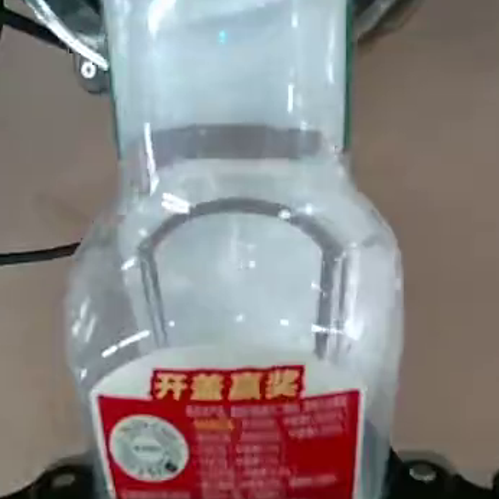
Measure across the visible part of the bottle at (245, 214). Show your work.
Physical size ≈ 5.5 cm
Edge pixels: (107, 214), (378, 214)
Size in pixels = 378 - 107 = 271 px
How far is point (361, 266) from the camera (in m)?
0.107
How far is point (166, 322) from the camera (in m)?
0.102
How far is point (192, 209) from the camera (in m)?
0.106
